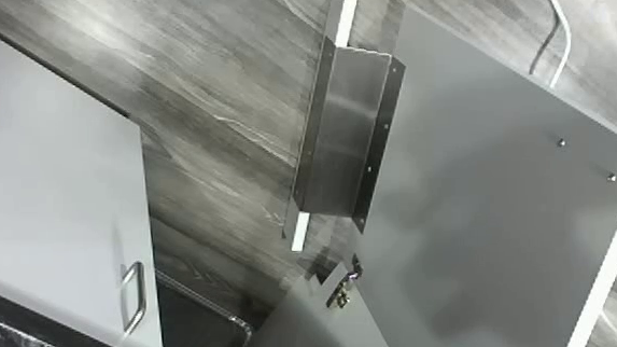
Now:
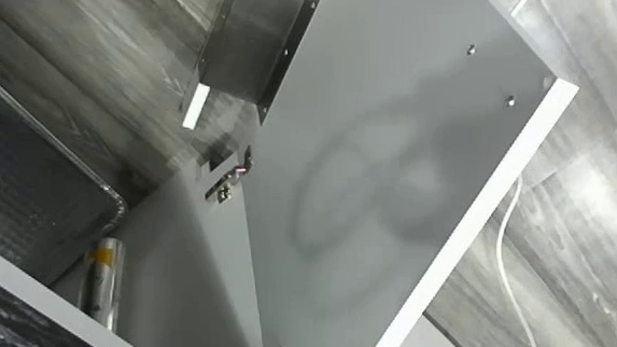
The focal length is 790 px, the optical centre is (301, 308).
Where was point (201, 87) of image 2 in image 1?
[302, 215]
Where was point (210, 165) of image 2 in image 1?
[318, 277]
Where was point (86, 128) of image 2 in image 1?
[207, 272]
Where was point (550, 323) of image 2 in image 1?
out of view
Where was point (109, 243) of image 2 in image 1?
out of view
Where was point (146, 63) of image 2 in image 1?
[249, 206]
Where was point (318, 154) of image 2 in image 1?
[432, 249]
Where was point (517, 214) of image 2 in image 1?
hidden
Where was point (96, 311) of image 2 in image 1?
out of view
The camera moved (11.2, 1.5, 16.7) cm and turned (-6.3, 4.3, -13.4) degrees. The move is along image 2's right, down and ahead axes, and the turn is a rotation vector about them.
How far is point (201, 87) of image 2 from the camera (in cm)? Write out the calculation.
Match in image 1: (302, 215)
Lens distortion: small
Corrected for the turn = (302, 215) rotated by (6.3, -4.3, 13.4) degrees = (275, 122)
Disparity in x = 275 - 201 = 74 px
Pixels from centre = 275 - 301 = -26 px
Depth = (focal length * move right - pixels from centre * move ahead) / disparity = (790 * 11.2 - (-26) * 16.7) / 74 = (8848 - (-434.2)) / 74 = 9282.2 / 74 = 125.4 cm
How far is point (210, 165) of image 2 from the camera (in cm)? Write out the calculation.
Match in image 1: (318, 277)
Lens distortion: small
Corrected for the turn = (318, 277) rotated by (6.3, -4.3, 13.4) degrees = (276, 188)
Disparity in x = 276 - 210 = 66 px
Pixels from centre = 276 - 301 = -25 px
Depth = (focal length * move right - pixels from centre * move ahead) / disparity = (790 * 11.2 - (-25) * 16.7) / 66 = (8848 - (-417.5)) / 66 = 9265.5 / 66 = 140.4 cm
